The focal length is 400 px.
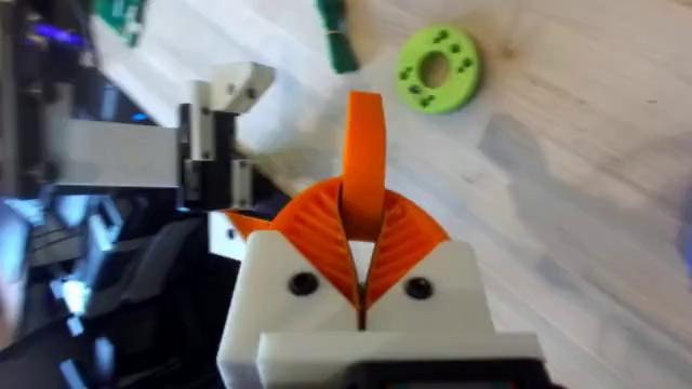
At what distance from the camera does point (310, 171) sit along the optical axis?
535mm

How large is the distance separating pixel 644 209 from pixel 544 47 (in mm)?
166

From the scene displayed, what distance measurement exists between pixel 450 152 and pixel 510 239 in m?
0.108

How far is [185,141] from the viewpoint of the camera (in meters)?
0.366

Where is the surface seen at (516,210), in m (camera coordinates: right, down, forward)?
(0.164, 0.022, 0.391)

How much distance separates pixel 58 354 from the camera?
1537mm

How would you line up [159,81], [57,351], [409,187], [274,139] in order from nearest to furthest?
[409,187] → [274,139] → [159,81] → [57,351]

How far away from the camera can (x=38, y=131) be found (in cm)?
31.3

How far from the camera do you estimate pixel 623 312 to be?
0.349 m

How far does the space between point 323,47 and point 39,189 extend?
336 mm

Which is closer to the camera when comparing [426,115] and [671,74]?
[671,74]

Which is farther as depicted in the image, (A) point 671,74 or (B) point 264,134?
(B) point 264,134

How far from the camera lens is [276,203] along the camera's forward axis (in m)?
0.567

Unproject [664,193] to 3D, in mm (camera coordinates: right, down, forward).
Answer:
(258, 5, 325)

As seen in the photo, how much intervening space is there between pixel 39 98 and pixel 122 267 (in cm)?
26.5

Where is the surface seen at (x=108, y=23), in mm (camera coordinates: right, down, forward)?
(-464, -317, 759)

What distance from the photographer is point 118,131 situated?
1.135 feet

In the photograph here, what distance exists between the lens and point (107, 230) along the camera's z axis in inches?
18.00

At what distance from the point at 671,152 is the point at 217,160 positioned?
1.268 feet

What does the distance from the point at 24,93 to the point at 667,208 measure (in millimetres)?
519

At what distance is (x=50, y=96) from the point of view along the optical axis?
31.8 cm

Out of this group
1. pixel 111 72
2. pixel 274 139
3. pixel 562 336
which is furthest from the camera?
pixel 111 72
